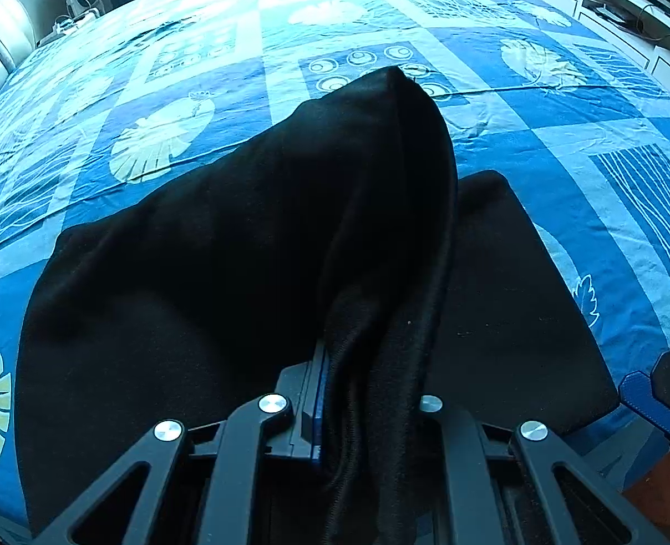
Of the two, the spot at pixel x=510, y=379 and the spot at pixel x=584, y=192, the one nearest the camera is the spot at pixel x=510, y=379.
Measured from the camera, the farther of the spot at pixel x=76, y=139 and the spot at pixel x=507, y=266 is the spot at pixel x=76, y=139.
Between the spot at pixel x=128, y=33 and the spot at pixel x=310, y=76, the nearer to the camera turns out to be the spot at pixel x=310, y=76.
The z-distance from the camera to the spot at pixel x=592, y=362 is 12.4 centimetres.
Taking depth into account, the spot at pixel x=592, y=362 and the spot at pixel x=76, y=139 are 56.1 centimetres apart.
